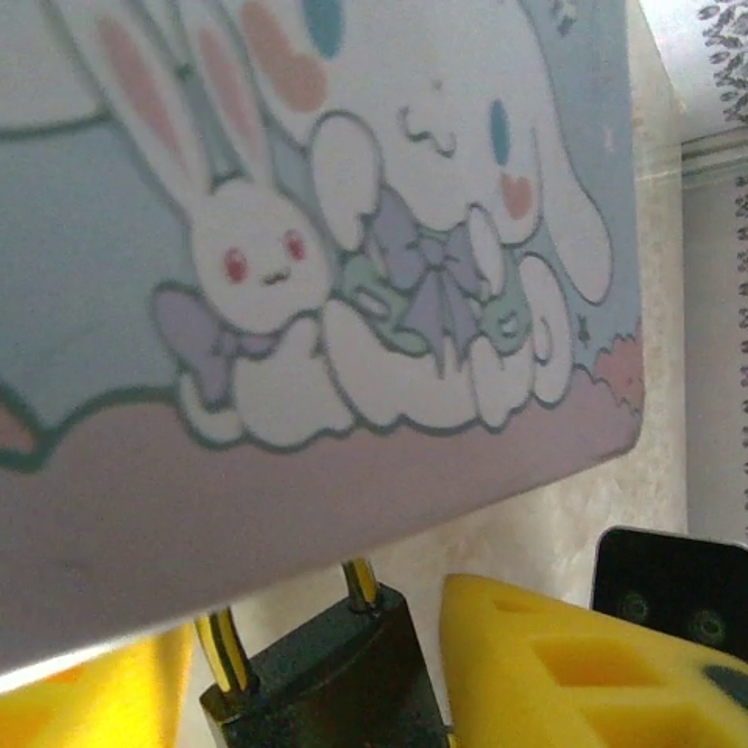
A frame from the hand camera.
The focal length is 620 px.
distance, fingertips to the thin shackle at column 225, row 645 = 19 mm
